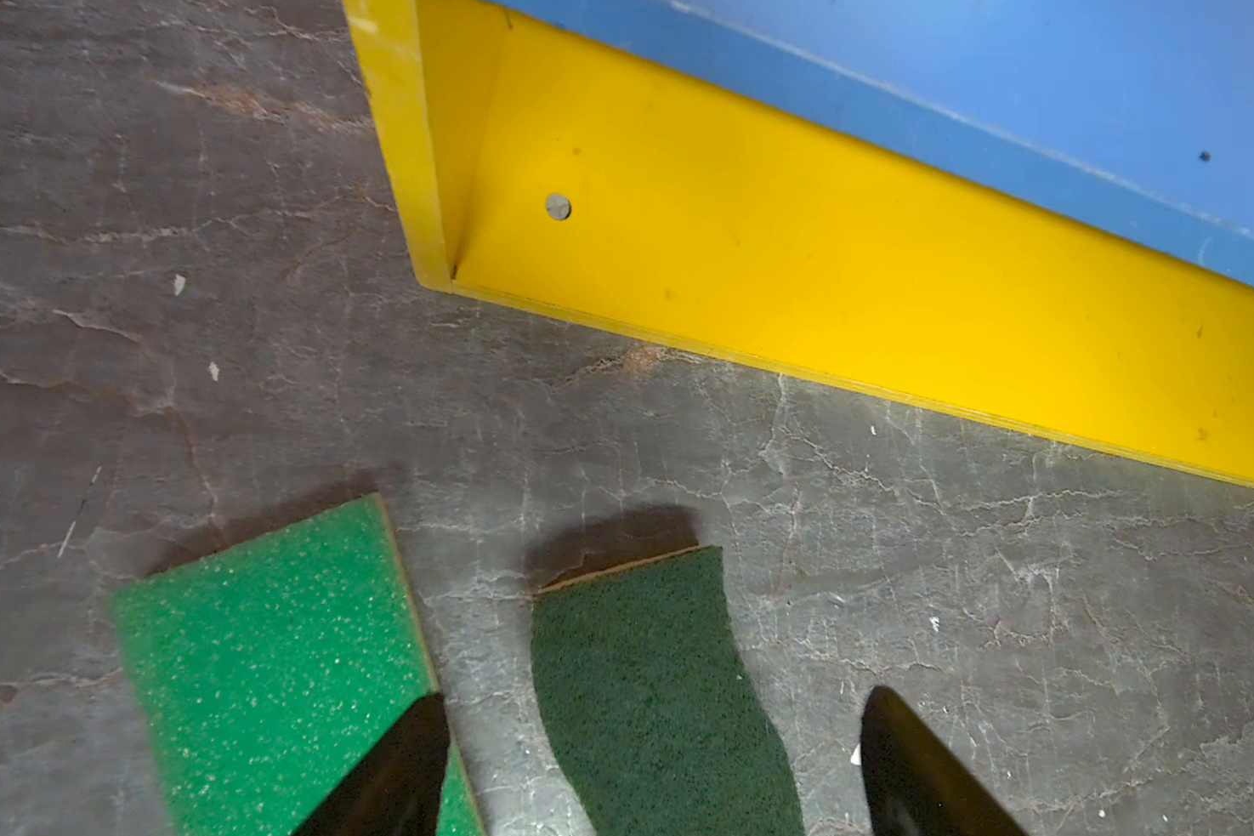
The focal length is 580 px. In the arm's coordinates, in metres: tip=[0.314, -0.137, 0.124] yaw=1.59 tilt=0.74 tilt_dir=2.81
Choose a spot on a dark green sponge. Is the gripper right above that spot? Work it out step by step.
Dark green sponge: pixel (666, 711)
Spot straight below the gripper: (567, 630)
Gap right in the image ≈ 0.033 m
Gap up in the image ≈ -0.025 m
Image right, in the arm's axes = (cos(yaw), sin(yaw)) = (cos(1.59), sin(1.59)) = (-0.019, 1.000)
Image up, in the arm's axes = (-sin(yaw), cos(yaw)) = (-1.000, -0.019)
Move = gap right · image right + gap up · image up = 0.033 · (-0.019, 1.000) + (-0.025) · (-1.000, -0.019) = (0.024, 0.033) m
Target = tip + move = (0.314, -0.137) + (0.024, 0.033) = (0.338, -0.104) m
Distance to move = √(0.024² + 0.033²) = 0.041 m
Lined up (within 0.02 m)? 0.041 ≥ 0.02, so no
